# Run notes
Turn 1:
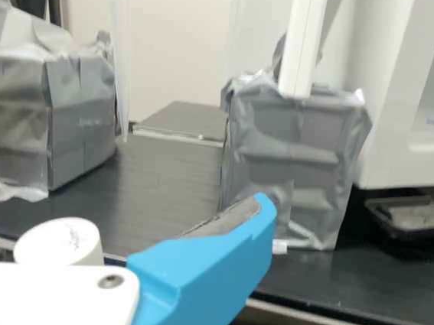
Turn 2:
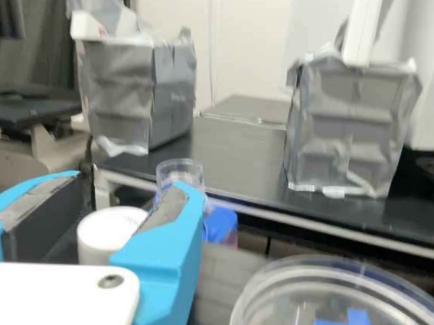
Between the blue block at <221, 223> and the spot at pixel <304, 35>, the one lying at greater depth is the spot at pixel <304, 35>.
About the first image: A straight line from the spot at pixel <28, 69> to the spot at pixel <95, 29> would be 85.2 centimetres long.
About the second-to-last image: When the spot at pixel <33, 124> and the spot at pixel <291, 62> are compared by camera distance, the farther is the spot at pixel <33, 124>.
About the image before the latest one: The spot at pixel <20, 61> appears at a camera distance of 25.7 centimetres.
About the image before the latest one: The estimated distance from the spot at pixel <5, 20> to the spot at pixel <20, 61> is 6.0 centimetres.
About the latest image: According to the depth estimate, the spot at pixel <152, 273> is 7.7 centimetres from the camera.
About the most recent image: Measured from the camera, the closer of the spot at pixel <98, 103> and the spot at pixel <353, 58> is the spot at pixel <353, 58>.
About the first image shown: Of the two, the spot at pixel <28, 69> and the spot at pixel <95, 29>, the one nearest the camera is the spot at pixel <28, 69>.
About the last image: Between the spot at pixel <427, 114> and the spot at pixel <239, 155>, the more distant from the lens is the spot at pixel <239, 155>.
